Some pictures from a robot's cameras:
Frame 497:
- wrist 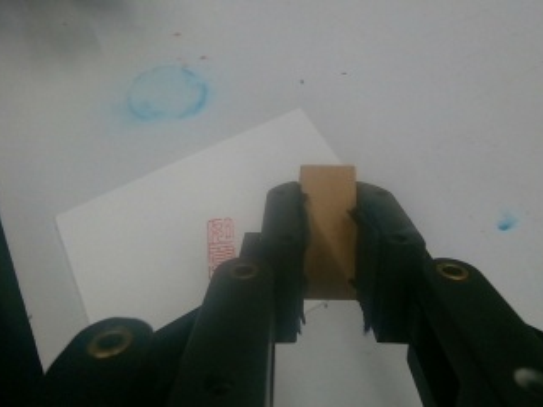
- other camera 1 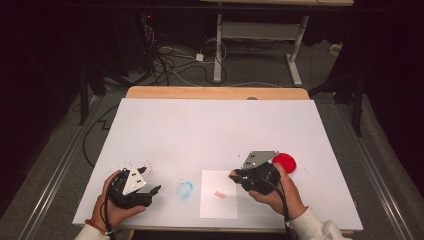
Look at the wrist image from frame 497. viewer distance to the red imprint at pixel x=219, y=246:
18.6 cm.
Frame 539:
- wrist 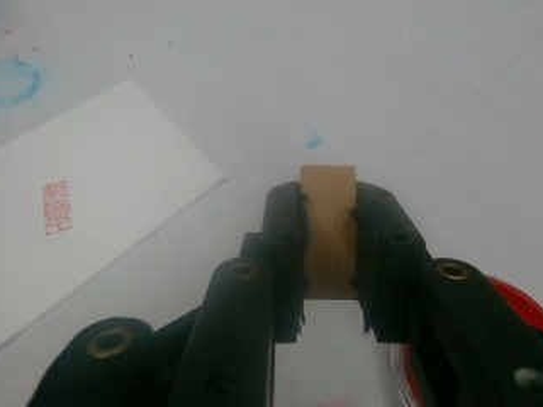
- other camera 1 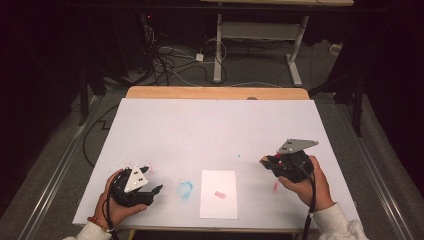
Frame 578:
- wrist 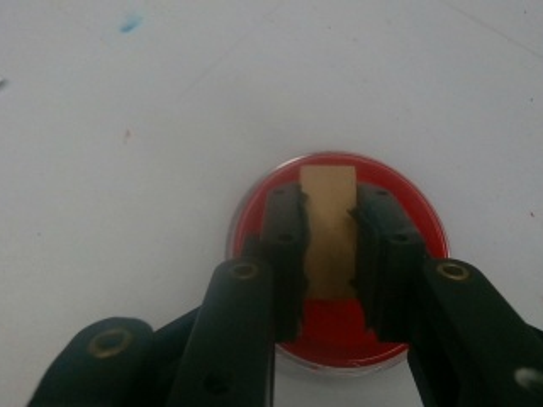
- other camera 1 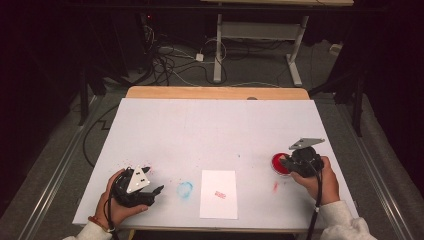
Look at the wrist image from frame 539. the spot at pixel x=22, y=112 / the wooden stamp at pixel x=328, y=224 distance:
23.1 cm.
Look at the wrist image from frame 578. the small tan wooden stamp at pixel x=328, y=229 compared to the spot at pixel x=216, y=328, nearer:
The spot at pixel x=216, y=328.
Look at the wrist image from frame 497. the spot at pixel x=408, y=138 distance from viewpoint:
21.4 cm.
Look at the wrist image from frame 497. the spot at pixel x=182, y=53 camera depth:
24.6 cm.
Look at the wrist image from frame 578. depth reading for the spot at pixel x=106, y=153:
15.5 cm.
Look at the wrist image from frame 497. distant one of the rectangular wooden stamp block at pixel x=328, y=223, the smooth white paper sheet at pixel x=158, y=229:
The smooth white paper sheet.
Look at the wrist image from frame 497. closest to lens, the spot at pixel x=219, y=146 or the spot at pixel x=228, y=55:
The spot at pixel x=219, y=146.
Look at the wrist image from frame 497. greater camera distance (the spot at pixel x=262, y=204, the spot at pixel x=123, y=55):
The spot at pixel x=123, y=55.
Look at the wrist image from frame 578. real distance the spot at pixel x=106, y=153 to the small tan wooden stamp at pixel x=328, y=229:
10.5 cm.
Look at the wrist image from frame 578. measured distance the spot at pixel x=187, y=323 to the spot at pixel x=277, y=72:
13.3 cm.
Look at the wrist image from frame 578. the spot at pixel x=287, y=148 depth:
15.8 cm.
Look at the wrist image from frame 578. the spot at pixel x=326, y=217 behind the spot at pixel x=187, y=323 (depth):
2.6 cm.
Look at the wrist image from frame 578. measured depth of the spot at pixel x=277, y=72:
17.2 cm.
